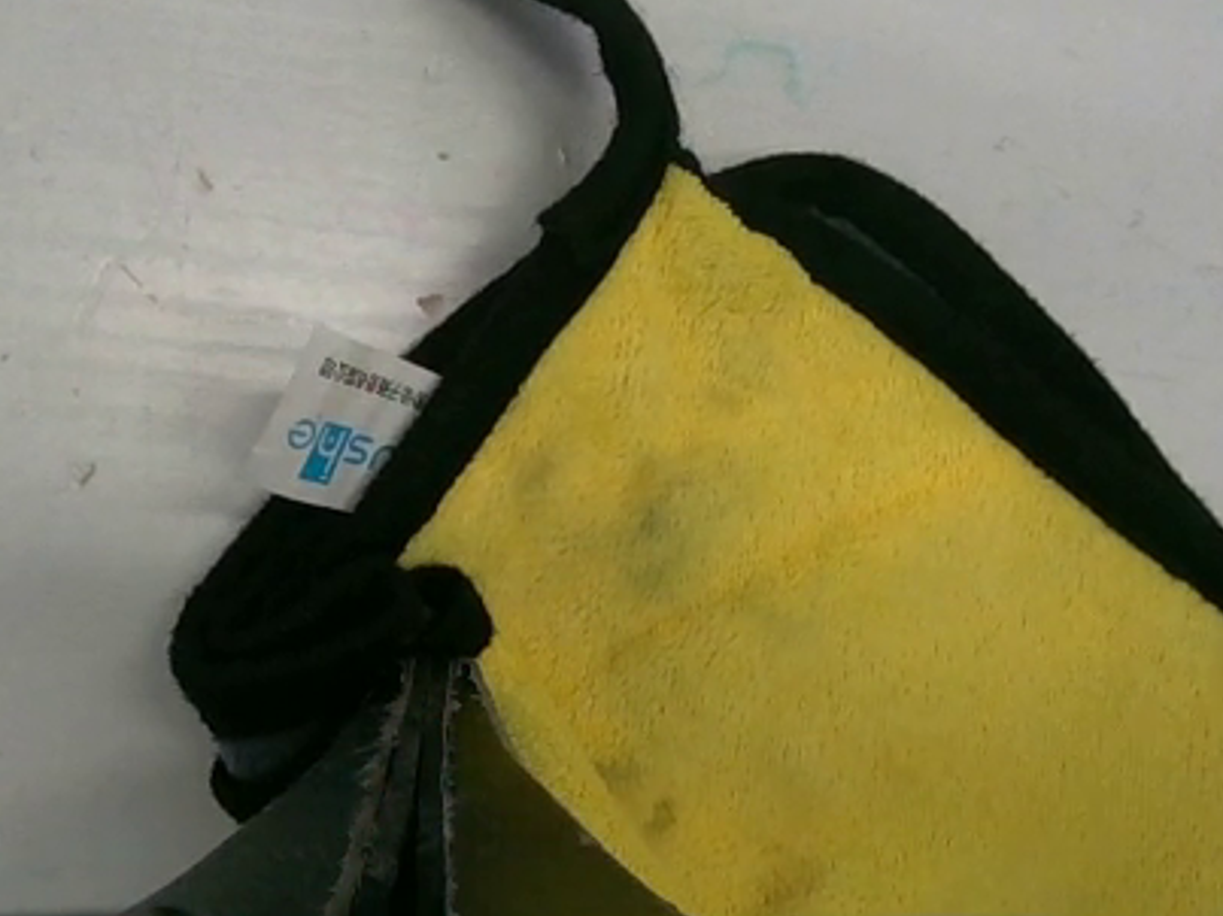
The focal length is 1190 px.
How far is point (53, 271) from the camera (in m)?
0.145
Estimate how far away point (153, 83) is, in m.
0.149
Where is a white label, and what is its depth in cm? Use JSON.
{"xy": [350, 401], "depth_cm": 14.8}
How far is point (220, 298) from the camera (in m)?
0.151
